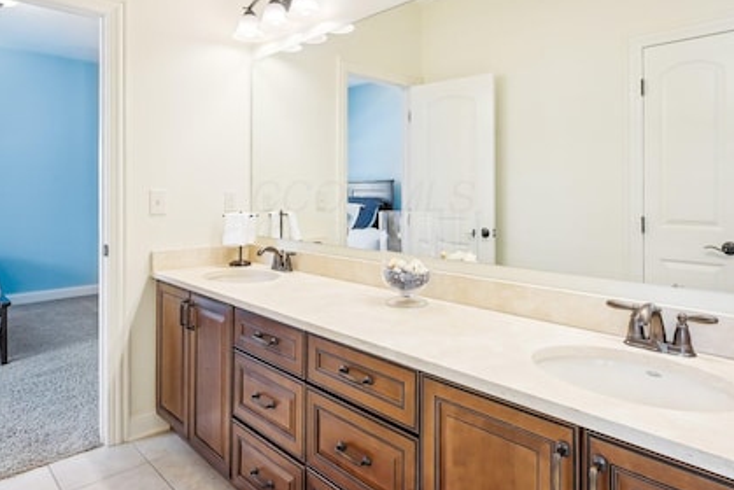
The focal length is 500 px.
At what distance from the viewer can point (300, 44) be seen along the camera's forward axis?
250 cm

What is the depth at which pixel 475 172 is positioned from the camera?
1.84 metres

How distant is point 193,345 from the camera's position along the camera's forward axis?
86.2 inches

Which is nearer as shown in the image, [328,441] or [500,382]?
[500,382]

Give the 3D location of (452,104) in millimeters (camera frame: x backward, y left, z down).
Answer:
(-1859, -326, -541)

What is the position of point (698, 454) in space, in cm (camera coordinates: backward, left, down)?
(-84, -53, 33)

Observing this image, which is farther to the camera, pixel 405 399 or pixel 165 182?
pixel 165 182

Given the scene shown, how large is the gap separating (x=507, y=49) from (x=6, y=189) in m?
5.17

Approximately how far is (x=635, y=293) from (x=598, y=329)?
0.48ft

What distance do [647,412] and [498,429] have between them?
29cm

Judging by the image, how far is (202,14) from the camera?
8.37ft

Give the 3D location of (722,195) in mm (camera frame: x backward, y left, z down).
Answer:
(-1282, -910, -132)

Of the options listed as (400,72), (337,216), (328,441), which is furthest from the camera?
(337,216)

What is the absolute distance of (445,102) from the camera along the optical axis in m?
1.88

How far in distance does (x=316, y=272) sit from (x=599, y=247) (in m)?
1.33

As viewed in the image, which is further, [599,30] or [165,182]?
[165,182]

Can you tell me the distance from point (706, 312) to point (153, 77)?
2.42 m

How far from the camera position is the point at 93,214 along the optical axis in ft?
18.0

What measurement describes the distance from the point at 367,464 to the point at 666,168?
115 centimetres

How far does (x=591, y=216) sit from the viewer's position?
5.06 ft

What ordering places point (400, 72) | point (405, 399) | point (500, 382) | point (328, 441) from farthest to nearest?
point (400, 72)
point (328, 441)
point (405, 399)
point (500, 382)

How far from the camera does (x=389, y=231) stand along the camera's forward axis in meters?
2.17

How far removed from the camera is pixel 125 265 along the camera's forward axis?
2.40 metres
